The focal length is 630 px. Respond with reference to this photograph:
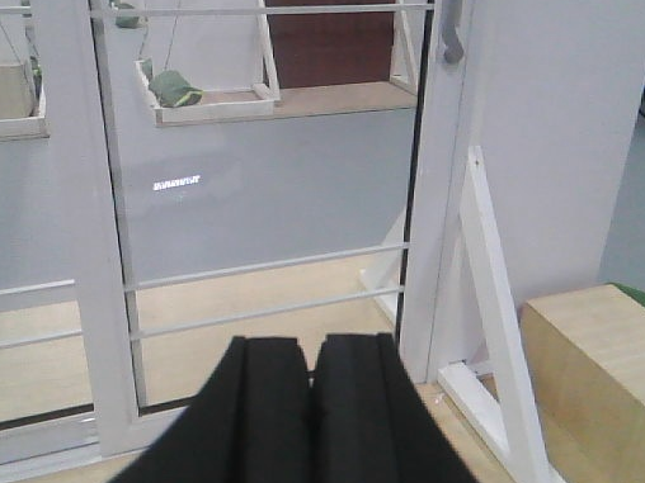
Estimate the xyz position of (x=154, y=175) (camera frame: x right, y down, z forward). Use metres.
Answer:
(-0.277, -0.109, 1.024)

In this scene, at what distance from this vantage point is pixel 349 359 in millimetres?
107

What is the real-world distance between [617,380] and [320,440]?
1.254 m

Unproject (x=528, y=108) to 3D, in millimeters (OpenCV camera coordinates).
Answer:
(399, -259, 1221)

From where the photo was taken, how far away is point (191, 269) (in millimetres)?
1137

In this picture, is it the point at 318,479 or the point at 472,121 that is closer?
the point at 318,479

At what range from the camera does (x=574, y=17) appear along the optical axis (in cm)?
117.3

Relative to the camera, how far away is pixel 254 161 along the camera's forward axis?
1.095 metres

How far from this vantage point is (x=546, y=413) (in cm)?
138.6

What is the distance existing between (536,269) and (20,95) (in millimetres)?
1071

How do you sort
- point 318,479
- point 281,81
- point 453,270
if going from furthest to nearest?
point 453,270 > point 281,81 > point 318,479

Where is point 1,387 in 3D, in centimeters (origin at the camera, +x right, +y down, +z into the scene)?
(-57.5, 26.2, 113.3)

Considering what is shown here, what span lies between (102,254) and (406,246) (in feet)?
1.912

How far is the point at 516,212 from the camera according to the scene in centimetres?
131.5

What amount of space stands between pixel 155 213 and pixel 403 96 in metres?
0.488

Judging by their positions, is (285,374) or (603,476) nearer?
(285,374)

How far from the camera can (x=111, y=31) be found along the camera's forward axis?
904 mm

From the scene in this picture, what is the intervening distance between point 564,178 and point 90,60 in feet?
3.114

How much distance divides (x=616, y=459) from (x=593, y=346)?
0.696 ft

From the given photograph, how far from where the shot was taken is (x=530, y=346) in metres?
1.433

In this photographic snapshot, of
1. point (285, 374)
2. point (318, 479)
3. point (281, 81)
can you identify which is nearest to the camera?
point (318, 479)

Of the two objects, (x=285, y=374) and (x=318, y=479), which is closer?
(x=318, y=479)

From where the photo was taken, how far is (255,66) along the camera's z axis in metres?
1.022
